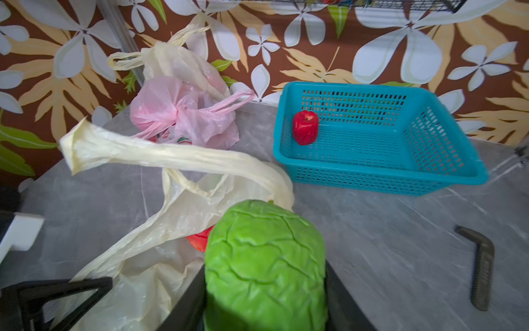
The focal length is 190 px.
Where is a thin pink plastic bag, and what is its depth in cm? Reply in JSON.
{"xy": [173, 109], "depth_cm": 42.5}
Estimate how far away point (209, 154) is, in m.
0.151
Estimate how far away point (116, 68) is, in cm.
55.6
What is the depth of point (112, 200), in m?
0.414
